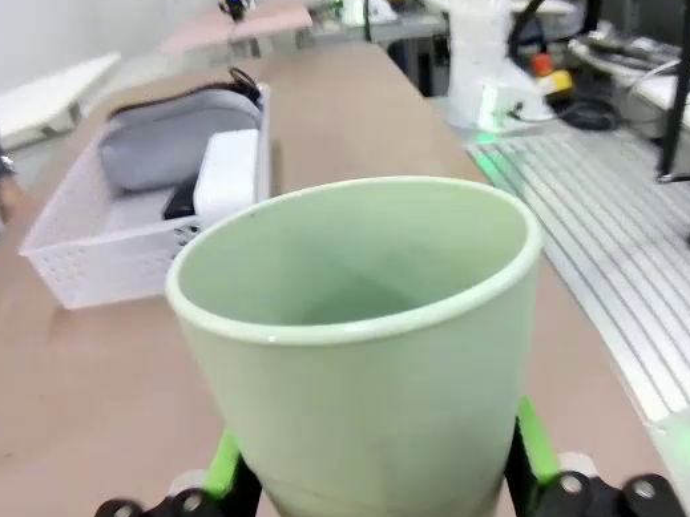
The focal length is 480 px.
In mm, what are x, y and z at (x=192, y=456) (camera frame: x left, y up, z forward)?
(94, -121, 269)

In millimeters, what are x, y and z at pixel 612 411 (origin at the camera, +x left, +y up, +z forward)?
(-170, -96, 263)

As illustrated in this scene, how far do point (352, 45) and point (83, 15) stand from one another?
2.51m

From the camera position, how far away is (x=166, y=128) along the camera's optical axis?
484mm

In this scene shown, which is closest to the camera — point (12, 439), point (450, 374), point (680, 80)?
point (450, 374)

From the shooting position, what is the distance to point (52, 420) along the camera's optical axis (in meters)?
0.29

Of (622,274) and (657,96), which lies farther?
(657,96)

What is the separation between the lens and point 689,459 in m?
0.34

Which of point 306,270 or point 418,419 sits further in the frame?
point 306,270

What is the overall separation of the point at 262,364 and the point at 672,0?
326.6cm

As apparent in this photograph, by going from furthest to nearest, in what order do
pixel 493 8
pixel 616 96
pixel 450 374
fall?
pixel 616 96 > pixel 493 8 > pixel 450 374

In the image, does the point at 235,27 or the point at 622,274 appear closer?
the point at 622,274

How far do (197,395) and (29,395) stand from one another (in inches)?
5.80

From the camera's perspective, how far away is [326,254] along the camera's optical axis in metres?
0.15

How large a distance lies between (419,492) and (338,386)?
0.04 m

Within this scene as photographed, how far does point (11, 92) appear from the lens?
1252 millimetres

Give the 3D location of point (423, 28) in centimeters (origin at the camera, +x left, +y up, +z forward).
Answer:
(-29.6, 87.3, 167.2)

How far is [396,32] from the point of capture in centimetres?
168.5

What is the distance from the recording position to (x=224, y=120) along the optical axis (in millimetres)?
486

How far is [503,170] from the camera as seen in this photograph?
76.1 centimetres

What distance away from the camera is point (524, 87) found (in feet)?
2.72

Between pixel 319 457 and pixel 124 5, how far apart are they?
3.30 metres

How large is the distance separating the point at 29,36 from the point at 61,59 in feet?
1.16
